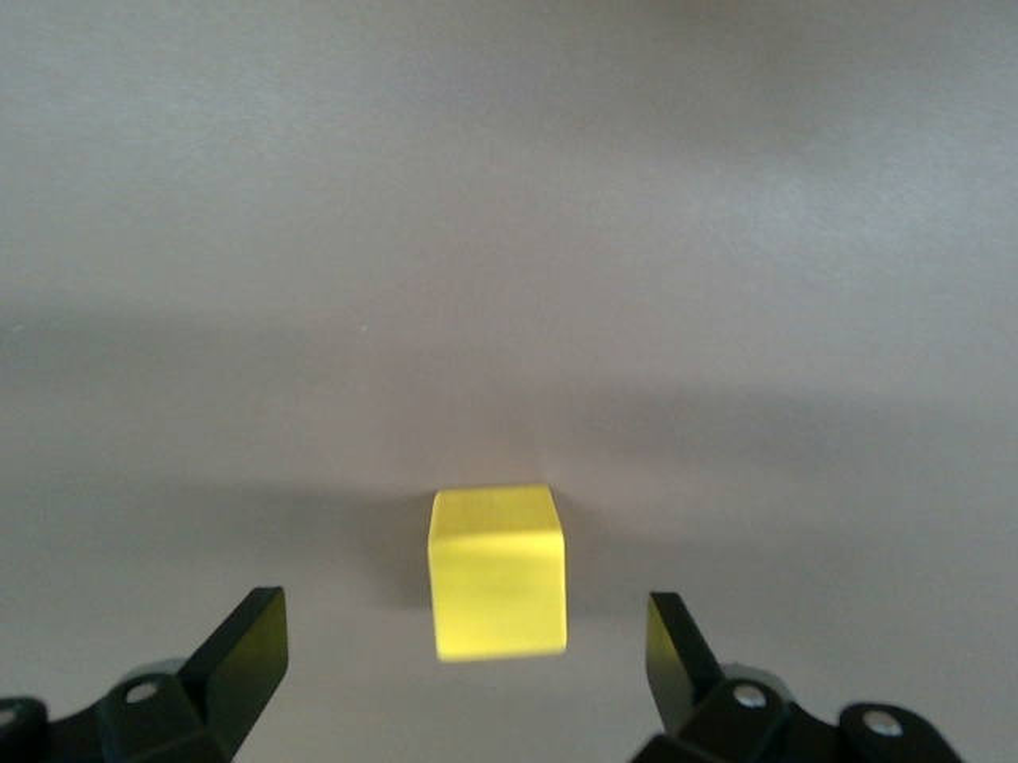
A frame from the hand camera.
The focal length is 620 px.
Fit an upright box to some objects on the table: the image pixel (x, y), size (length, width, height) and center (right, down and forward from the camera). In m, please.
- yellow cube: [497, 555]; [0.054, 0.049, 0.044]; [-0.005, 0.075, 0.252] m

